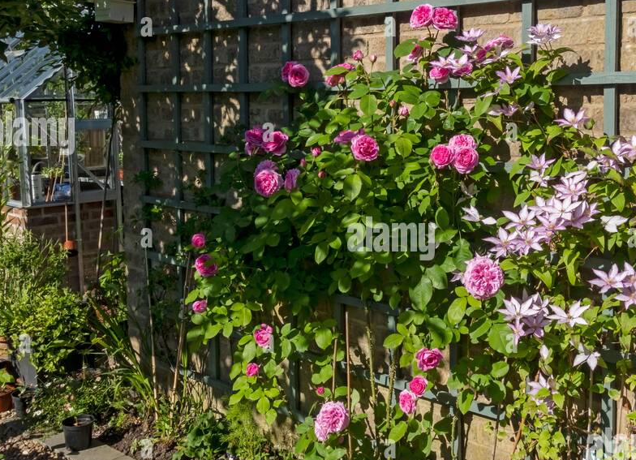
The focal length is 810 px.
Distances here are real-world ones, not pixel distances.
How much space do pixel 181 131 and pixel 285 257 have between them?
1.72m

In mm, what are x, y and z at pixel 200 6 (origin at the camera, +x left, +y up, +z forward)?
(783, 1510, 5693)

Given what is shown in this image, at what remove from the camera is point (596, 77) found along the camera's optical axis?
3497mm

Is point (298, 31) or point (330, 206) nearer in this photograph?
point (330, 206)

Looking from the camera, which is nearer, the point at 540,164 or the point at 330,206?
the point at 540,164

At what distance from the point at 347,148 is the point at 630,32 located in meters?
1.48

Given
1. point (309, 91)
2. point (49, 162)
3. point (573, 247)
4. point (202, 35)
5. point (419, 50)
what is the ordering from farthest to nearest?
point (49, 162), point (202, 35), point (309, 91), point (419, 50), point (573, 247)

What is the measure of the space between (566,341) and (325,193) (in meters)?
1.45

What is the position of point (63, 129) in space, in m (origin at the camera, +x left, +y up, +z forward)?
(2.91, 1.14, 9.73)

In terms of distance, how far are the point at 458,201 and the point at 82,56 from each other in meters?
3.61

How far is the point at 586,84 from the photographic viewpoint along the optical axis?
11.6 ft

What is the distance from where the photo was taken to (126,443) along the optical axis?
5850 millimetres

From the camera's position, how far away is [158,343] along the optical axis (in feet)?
20.6

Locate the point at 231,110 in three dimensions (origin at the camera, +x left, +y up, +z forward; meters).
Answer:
(0.56, 0.78, 5.44)

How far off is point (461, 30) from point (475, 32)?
285mm

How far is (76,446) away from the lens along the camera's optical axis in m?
5.75

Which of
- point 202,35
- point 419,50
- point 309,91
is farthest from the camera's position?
point 202,35

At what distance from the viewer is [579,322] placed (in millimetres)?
3291

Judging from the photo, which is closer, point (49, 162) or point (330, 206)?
point (330, 206)

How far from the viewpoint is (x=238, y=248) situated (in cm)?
473

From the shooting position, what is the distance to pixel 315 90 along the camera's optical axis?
475cm

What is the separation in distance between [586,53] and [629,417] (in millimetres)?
1606

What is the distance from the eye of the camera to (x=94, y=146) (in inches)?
426
